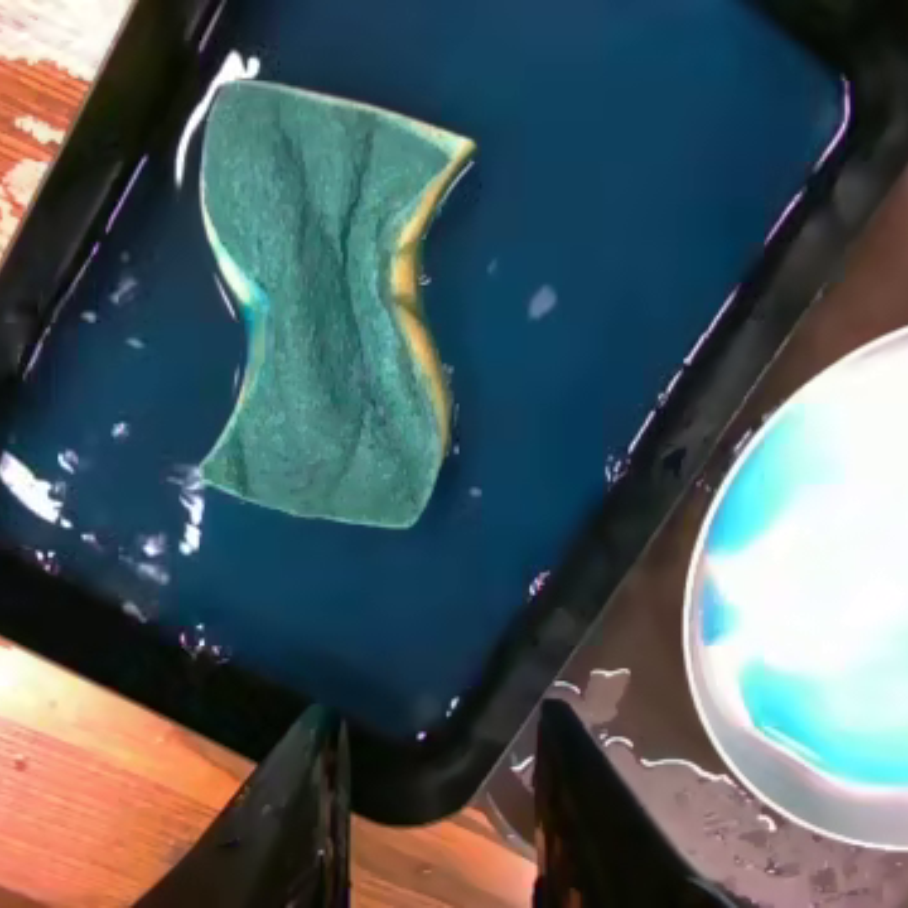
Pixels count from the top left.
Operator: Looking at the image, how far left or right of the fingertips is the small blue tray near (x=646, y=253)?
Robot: Right: 6.3 cm.
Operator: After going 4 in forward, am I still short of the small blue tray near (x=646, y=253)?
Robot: Yes.
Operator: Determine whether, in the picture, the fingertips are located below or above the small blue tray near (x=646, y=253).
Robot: Below.
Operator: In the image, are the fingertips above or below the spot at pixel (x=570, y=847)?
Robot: Above.
